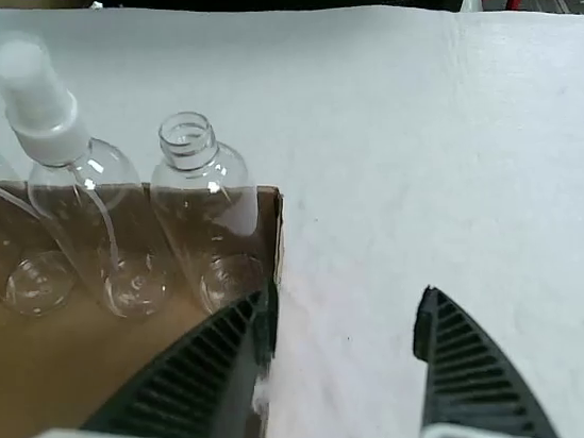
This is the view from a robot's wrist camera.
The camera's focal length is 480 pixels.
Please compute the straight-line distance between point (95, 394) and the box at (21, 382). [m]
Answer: 0.038 metres
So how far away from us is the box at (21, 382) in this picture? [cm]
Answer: 23.5 centimetres
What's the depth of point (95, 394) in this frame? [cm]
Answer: 23.0 centimetres
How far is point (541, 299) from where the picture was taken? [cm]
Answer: 25.0 centimetres
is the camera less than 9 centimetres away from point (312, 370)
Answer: no
